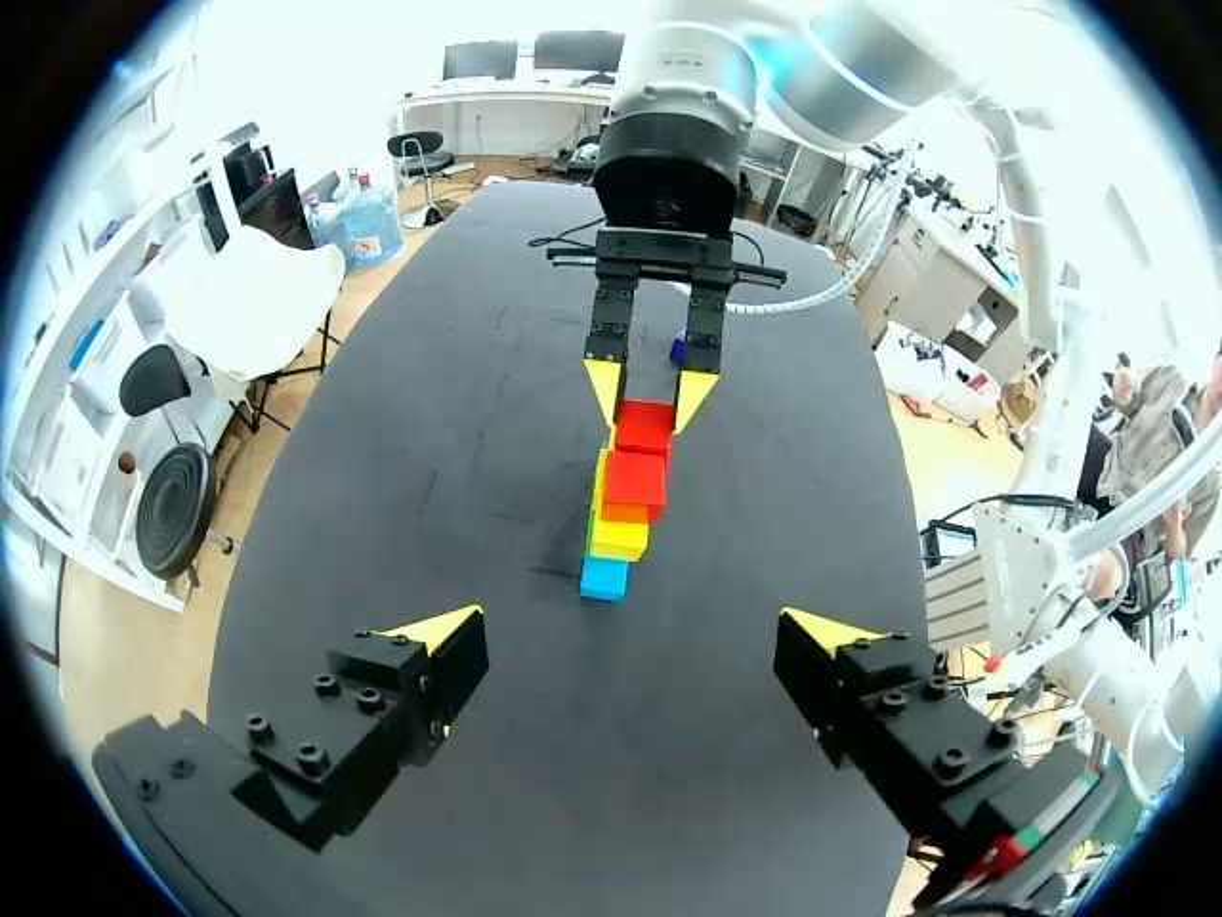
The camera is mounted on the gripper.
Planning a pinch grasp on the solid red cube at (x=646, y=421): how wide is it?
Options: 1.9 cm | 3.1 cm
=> 3.1 cm
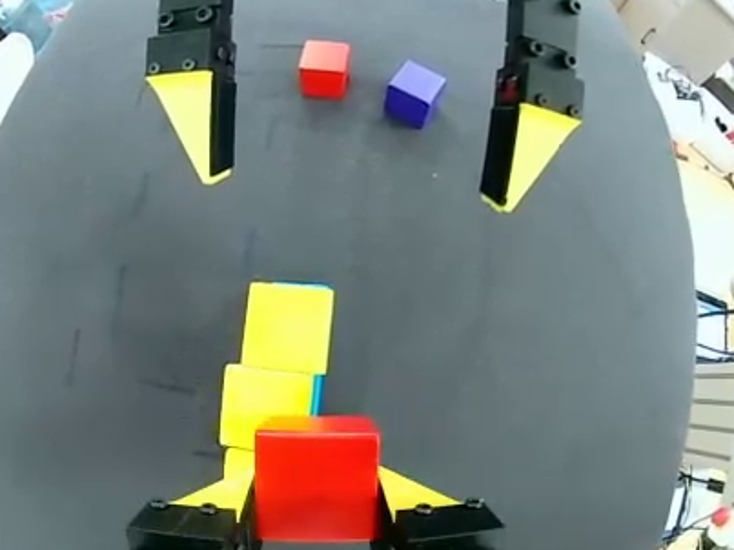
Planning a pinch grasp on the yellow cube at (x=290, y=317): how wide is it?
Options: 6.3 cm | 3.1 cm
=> 3.1 cm
